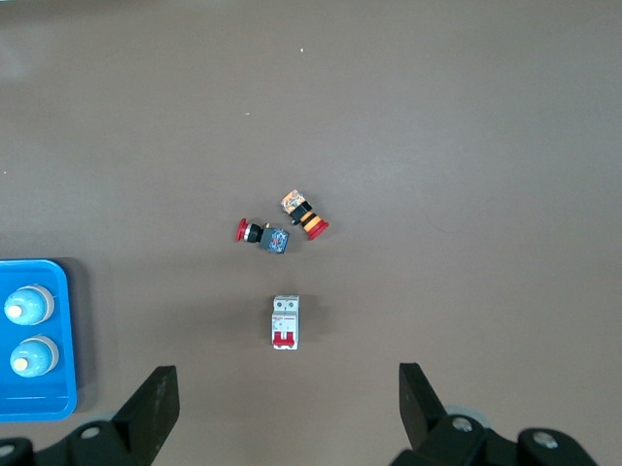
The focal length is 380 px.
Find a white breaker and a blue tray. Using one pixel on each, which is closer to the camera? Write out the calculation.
White breaker: at (286, 305), depth ≈ 56.4 cm
Blue tray: at (46, 397), depth ≈ 62.5 cm
Compare the depths: 56.4 < 62.5
Closer to the camera: white breaker
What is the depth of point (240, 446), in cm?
62.9
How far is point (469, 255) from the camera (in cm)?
59.2
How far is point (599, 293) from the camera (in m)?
0.590
